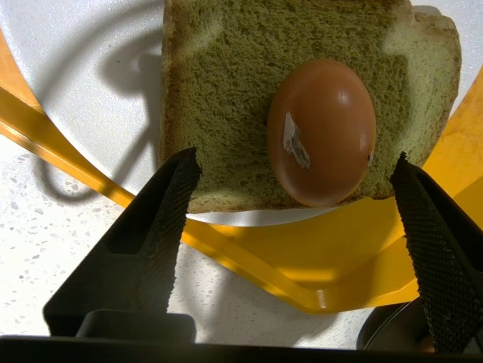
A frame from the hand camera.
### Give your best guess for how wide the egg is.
3.8 cm

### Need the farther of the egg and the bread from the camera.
the bread

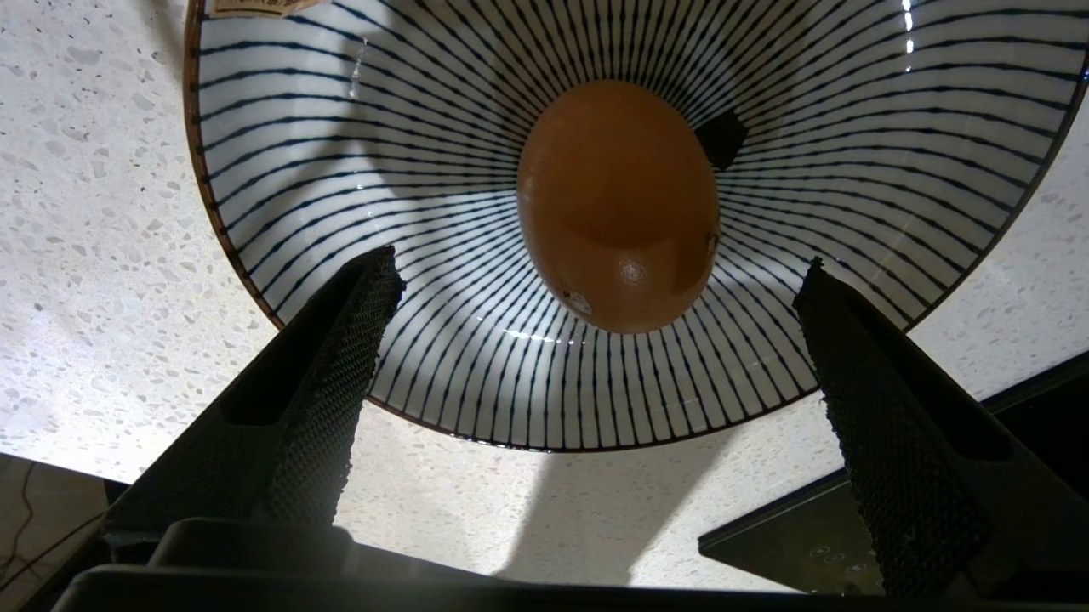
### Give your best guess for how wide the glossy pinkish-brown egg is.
4.1 cm

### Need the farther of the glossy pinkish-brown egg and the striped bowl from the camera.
the striped bowl

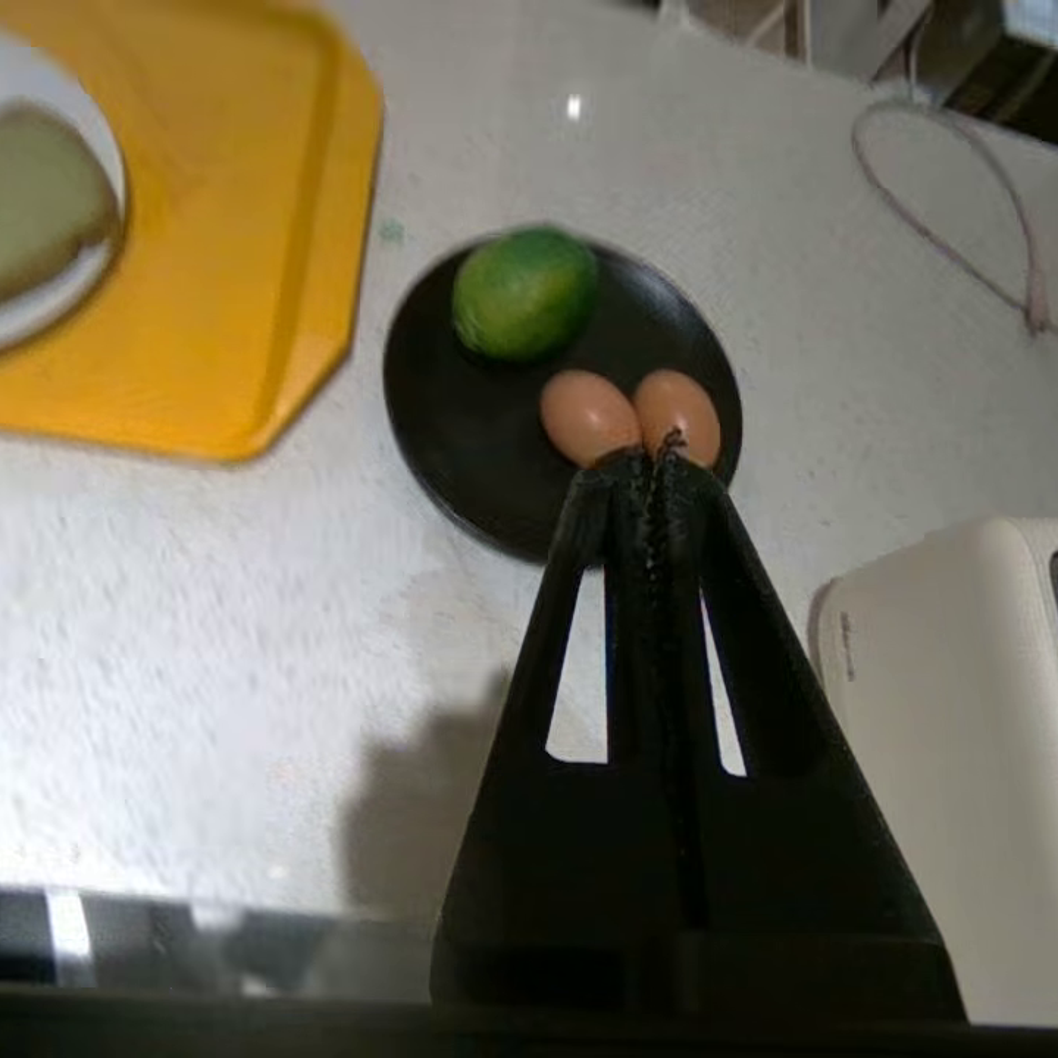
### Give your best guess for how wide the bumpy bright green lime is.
7.3 cm

